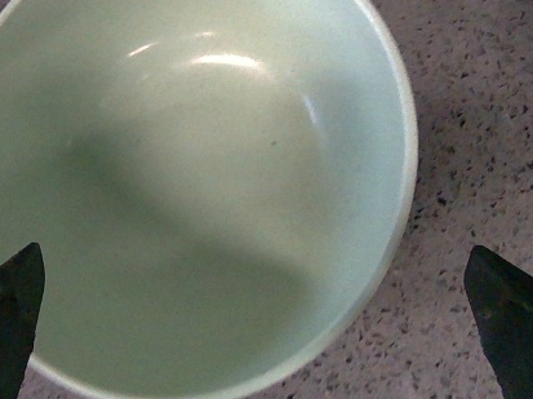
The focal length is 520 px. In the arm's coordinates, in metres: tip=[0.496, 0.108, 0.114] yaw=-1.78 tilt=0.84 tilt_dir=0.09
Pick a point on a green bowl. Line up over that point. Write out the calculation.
Green bowl: pixel (183, 112)
Spot straight below the gripper: (290, 266)
Gap right in the image ≈ -0.036 m
Gap up in the image ≈ 0.053 m
Image right, in the arm's axes = (cos(yaw), sin(yaw)) = (cos(-1.78), sin(-1.78)) = (-0.208, -0.978)
Image up, in the arm's axes = (-sin(yaw), cos(yaw)) = (0.978, -0.208)
Move = gap right · image right + gap up · image up = -0.036 · (-0.208, -0.978) + 0.053 · (0.978, -0.208) = (0.059, 0.024) m
Target = tip + move = (0.496, 0.108) + (0.059, 0.024) = (0.555, 0.132) m
Distance to move = √(0.059² + 0.024²) = 0.064 m
Lined up to begin with (within 0.02 m)? 0.064 ≥ 0.02, so no
